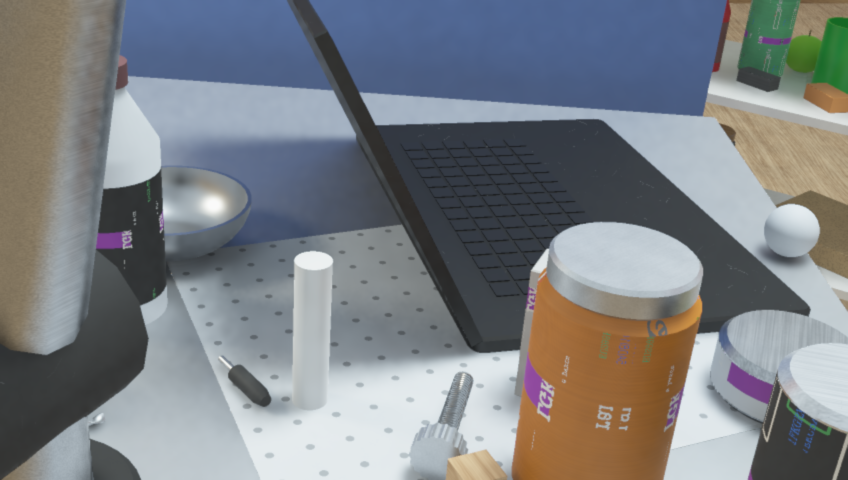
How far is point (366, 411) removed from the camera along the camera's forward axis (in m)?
0.58

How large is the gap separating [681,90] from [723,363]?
1.912ft

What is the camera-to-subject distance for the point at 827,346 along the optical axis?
450mm

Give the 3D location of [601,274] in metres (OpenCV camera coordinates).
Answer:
(0.078, 0.015, 0.460)

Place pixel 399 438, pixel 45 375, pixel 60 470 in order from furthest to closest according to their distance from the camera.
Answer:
1. pixel 399 438
2. pixel 60 470
3. pixel 45 375

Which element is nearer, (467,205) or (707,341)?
(707,341)

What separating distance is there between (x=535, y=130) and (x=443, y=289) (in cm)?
38.1

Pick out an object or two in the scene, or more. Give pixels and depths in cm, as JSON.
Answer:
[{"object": "plug", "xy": [247, 383], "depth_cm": 58.4}, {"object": "bolt", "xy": [444, 433], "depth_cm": 52.7}]

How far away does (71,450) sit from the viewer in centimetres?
42.9

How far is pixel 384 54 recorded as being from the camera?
1.12 m

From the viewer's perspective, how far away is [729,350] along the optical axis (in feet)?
2.00

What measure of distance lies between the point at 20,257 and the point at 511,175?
0.55m

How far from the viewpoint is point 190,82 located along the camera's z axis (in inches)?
41.13

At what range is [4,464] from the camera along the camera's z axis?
384 mm

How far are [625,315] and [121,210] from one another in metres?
0.31

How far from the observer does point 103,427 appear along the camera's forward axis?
0.56m

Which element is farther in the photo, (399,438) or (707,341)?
(707,341)

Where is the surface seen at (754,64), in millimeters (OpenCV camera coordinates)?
(517, -274, 1633)
